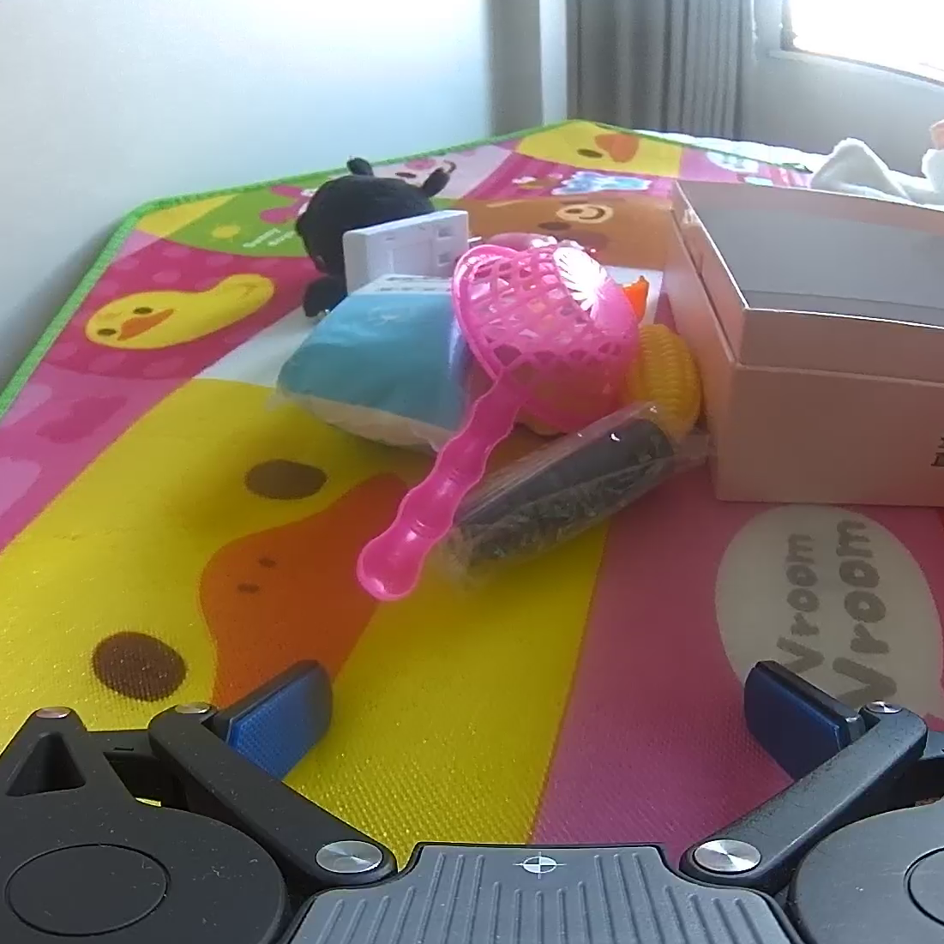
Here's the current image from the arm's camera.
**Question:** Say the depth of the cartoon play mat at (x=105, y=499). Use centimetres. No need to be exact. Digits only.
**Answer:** 20

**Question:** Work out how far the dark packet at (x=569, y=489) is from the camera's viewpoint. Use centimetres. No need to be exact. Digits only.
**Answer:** 18

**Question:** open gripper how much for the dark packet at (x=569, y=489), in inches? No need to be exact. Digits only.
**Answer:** 1

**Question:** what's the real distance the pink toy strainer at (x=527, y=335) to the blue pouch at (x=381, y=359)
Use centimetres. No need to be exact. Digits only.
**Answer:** 5

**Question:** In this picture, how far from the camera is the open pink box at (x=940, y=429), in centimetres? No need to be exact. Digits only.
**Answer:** 17

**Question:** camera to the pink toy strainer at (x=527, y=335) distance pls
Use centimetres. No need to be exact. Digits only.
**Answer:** 19

